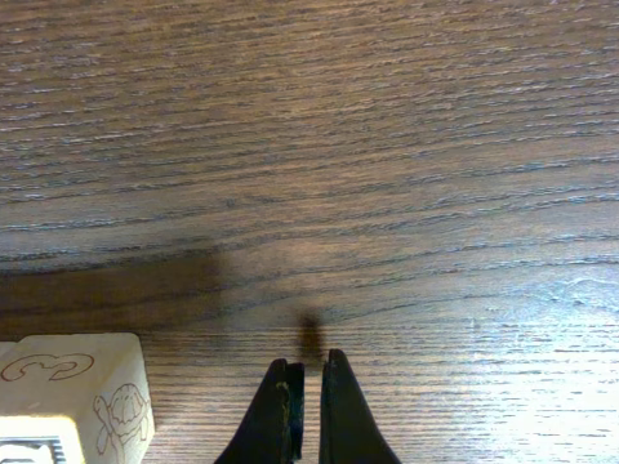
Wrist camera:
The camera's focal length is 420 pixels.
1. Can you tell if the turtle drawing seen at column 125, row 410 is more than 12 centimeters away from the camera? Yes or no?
No
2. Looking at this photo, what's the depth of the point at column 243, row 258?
Around 9.6 centimeters.
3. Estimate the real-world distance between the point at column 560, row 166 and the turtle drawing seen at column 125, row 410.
I get 10.9 centimeters.
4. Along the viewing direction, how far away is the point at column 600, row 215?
9.3 centimeters.
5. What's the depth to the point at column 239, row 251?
Looks like 9.6 centimeters.
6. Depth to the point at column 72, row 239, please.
I'd say 9.5 centimeters.
